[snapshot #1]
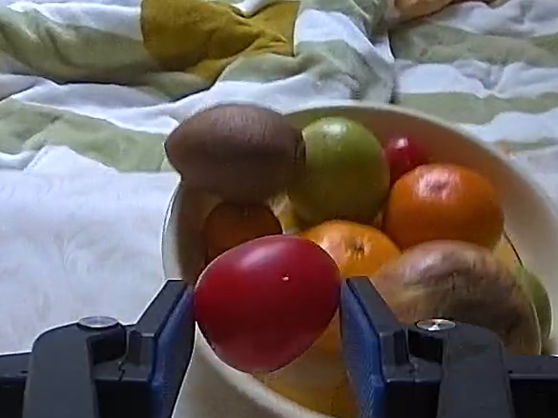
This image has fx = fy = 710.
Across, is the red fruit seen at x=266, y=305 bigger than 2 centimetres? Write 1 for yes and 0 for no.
1

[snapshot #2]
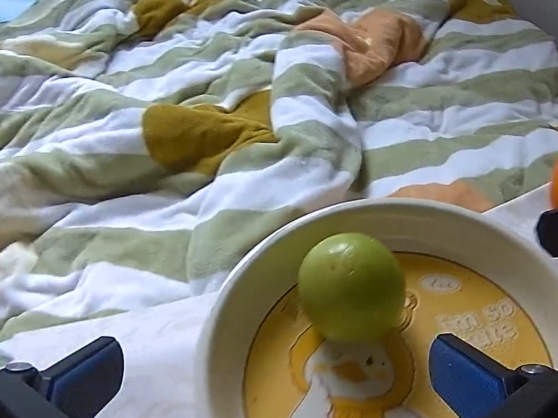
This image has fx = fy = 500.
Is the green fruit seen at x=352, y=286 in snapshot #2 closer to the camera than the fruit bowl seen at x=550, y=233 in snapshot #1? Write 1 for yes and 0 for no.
1

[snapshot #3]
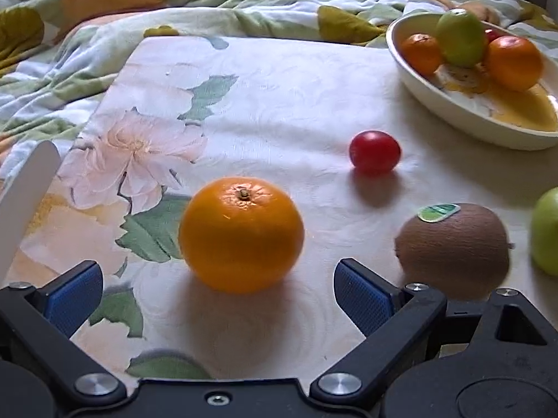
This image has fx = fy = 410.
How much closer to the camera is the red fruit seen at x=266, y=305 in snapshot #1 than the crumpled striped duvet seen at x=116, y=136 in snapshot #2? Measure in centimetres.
44.7 centimetres

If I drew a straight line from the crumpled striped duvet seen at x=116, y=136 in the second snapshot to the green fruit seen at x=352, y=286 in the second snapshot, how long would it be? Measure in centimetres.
46.0 centimetres

